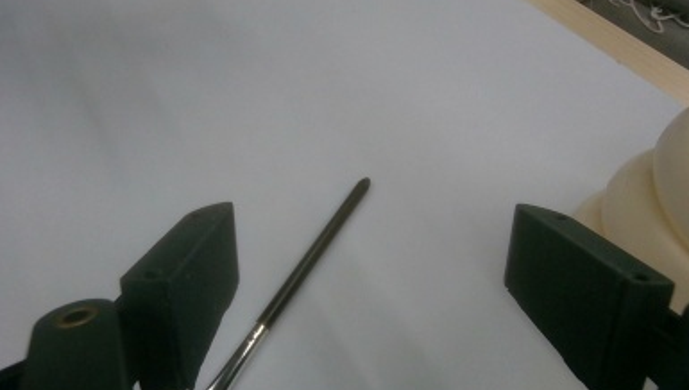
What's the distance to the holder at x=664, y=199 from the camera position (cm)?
14.8 cm
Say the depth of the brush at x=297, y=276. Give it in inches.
7.4 in
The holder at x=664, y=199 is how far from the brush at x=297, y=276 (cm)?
15.4 cm
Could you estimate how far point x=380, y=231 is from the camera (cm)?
21.0 cm
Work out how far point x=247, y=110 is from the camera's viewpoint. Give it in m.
0.251 m
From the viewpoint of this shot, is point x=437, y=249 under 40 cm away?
yes
